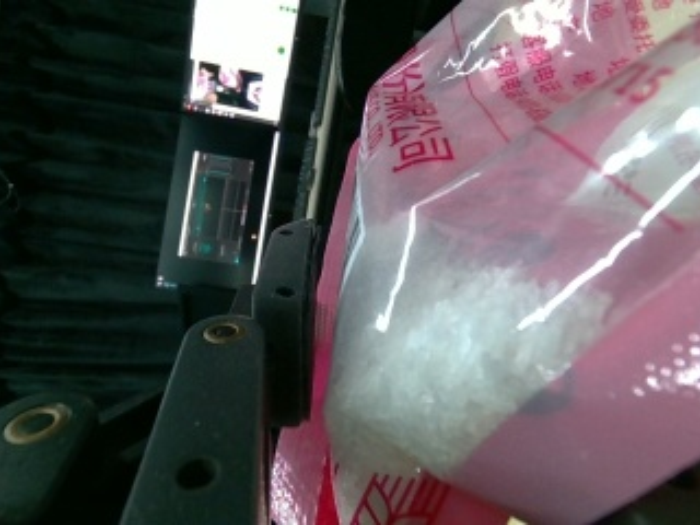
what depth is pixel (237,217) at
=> around 175.1cm
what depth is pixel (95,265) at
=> around 212.9cm
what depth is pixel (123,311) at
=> around 216.5cm
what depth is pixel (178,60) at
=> around 207.2cm
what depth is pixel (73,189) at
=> around 208.1cm
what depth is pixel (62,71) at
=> around 201.8cm
